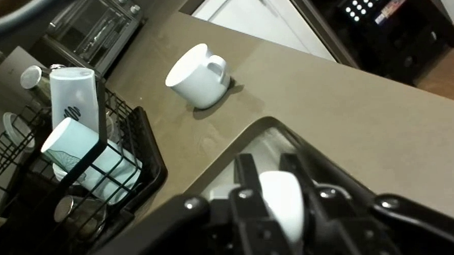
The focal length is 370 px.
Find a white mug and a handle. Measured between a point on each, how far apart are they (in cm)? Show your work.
White mug: at (197, 78), depth ≈ 56.5 cm
Handle: at (216, 65), depth ≈ 55.3 cm
Gap in the image plane ≈ 3.2 cm
Depth gap = 56.5 - 55.3 = 1.2 cm
Total distance = √(gap in the image plane² + depth gap²) = √(3.2² + 1.2²) = 3.4 cm
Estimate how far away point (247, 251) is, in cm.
9.2
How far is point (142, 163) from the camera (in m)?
0.614
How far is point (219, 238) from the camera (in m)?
0.122
